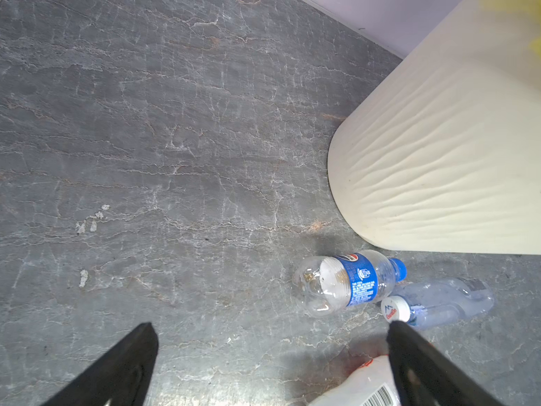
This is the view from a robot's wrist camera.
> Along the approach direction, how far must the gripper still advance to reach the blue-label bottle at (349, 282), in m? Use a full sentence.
Measured along the approach axis, the fingertips are short of the blue-label bottle at (349, 282) by 0.136 m.
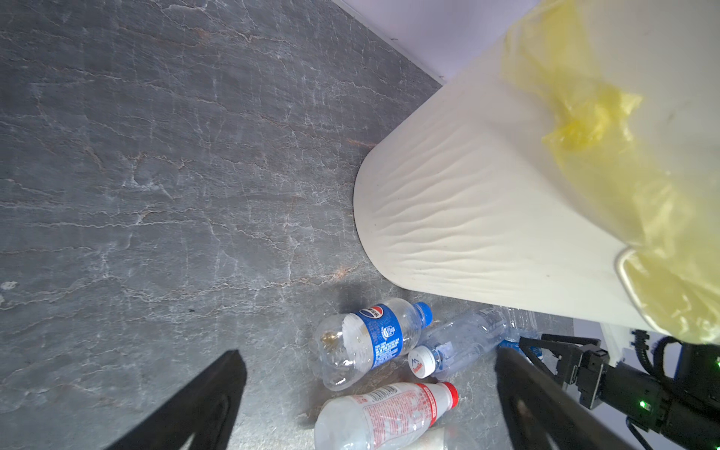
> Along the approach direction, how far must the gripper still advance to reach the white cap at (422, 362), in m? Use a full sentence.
Measured along the approach axis, the fingertips are short of the white cap at (422, 362) by 0.143 m.
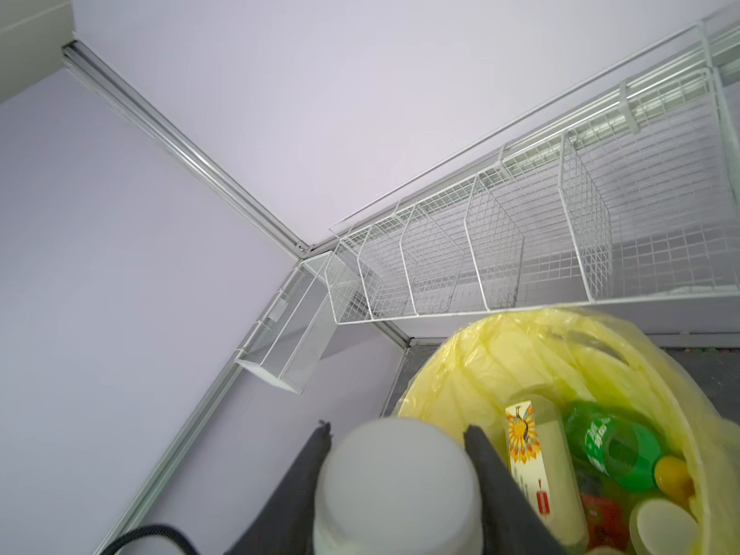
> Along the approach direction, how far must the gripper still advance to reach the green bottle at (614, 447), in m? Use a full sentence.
Measured along the approach axis, the fingertips are short of the green bottle at (614, 447) by 0.143 m.
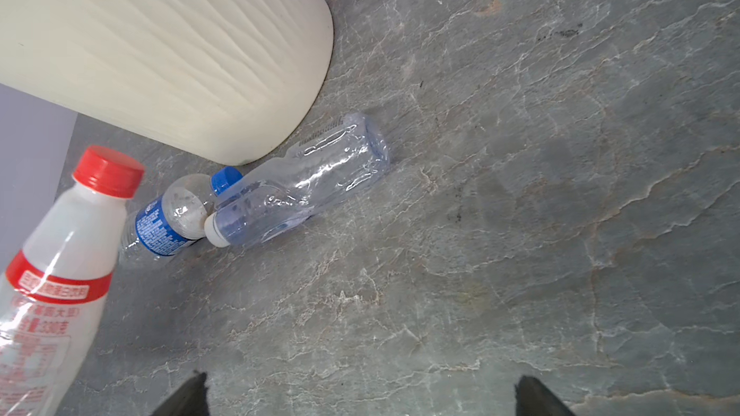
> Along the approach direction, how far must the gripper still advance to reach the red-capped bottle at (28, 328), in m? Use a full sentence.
Measured along the approach axis, the fingertips are short of the red-capped bottle at (28, 328) by 0.079 m.
